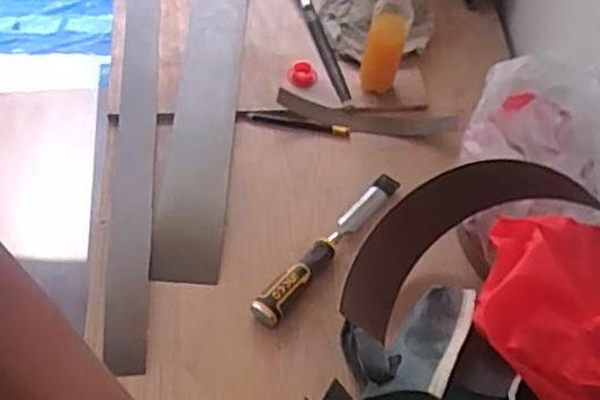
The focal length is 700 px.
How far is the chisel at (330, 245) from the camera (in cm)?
85.4
